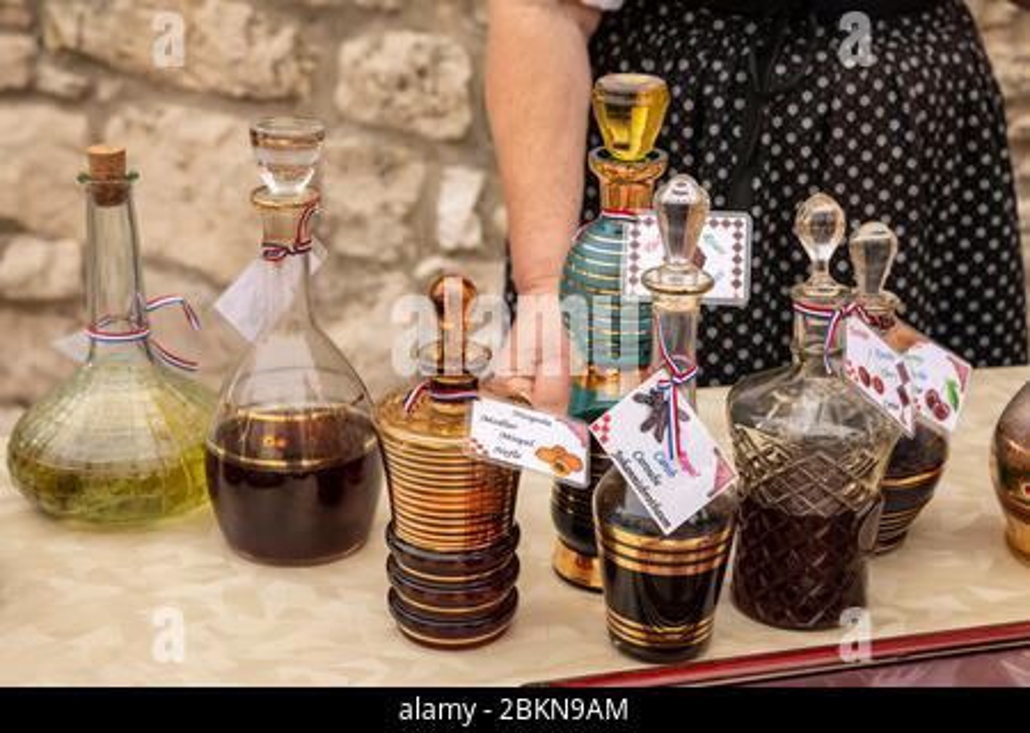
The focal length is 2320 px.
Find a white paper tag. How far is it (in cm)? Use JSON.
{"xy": [653, 461], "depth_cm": 135.4}
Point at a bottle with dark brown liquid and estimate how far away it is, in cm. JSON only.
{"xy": [628, 534], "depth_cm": 136.7}
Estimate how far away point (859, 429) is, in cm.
142.3
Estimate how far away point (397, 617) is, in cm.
143.4
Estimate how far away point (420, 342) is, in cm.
139.3
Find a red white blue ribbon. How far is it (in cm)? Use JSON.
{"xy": [671, 385], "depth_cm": 135.7}
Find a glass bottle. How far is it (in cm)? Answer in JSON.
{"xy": [603, 294], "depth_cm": 144.7}
